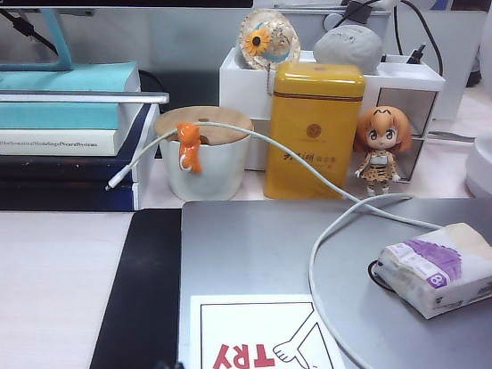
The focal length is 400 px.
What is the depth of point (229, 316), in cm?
26.9
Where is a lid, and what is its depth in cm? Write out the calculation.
Position in the image: (342, 80)
Endpoints: (275, 78), (364, 81)
Span in pixels = √((364 - 275)² + (81 - 78)²) = 89 px
Physical span ≈ 8.0 cm
Distance = focal length × physical span / span in pixels = 400 × 8.0 / 89 = 36.0 cm
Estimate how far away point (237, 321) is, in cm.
26.6
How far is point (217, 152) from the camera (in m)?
0.39
